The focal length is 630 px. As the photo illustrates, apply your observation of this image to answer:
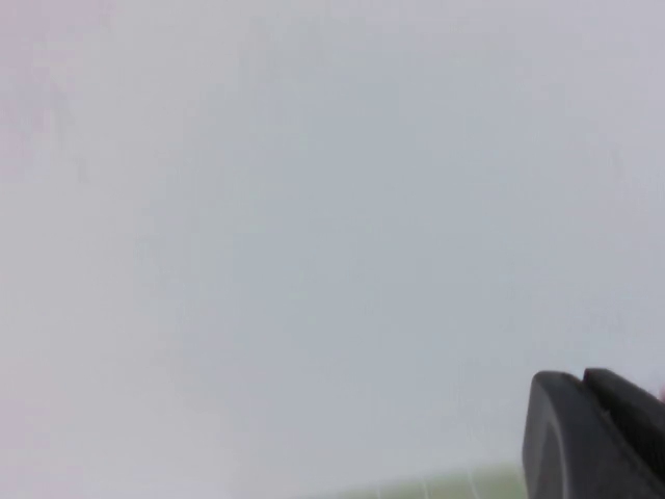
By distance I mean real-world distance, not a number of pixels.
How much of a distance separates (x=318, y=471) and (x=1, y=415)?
0.347 meters

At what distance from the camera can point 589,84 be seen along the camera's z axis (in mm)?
588

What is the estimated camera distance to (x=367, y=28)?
1.857ft

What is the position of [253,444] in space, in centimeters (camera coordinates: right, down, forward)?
(-9.0, 20.4, 69.7)

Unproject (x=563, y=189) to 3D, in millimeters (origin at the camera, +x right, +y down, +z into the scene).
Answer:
(222, -68, 616)

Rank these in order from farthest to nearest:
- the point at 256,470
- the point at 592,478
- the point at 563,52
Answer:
the point at 256,470
the point at 563,52
the point at 592,478

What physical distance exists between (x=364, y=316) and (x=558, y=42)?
32.0cm

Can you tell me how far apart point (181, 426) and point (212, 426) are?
34 millimetres

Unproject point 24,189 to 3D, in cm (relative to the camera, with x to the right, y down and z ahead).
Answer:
(-29.7, -6.7, 61.0)

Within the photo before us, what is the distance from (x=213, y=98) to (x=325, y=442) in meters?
0.380

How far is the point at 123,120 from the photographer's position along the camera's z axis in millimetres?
588

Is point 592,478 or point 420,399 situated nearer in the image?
point 592,478

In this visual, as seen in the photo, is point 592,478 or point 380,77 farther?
point 380,77

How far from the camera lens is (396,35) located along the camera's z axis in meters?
0.569

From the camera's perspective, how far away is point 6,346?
661mm

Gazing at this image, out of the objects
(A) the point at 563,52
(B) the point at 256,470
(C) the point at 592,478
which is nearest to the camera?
(C) the point at 592,478

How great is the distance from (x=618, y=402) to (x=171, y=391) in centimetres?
63.2

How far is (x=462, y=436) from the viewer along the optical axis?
27.12 inches

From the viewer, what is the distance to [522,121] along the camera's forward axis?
599 millimetres

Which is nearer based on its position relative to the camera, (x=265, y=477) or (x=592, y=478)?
(x=592, y=478)

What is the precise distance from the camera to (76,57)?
56.6 cm

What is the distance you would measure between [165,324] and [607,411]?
602 millimetres

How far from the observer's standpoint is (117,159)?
60.1cm
